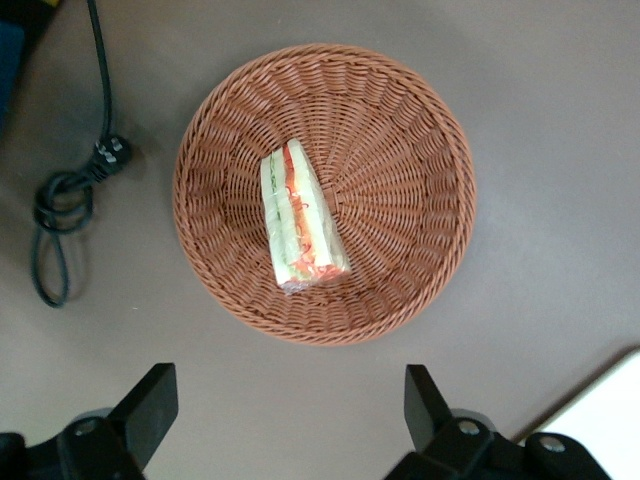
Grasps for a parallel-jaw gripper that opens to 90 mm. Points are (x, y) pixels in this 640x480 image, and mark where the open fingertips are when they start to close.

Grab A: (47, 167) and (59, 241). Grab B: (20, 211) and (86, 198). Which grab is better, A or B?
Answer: B

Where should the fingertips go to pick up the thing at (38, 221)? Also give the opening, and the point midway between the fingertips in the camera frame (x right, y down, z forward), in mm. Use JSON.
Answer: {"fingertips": [[31, 210], [78, 205]], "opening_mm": 58, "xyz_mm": [-300, -42, 431]}

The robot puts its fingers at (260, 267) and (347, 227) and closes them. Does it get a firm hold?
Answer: Yes

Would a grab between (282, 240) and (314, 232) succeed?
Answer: No

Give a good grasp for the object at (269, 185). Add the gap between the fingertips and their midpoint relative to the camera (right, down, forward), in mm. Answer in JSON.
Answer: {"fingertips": [[257, 247], [341, 225]], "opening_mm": 77, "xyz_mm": [-21, -7, 339]}

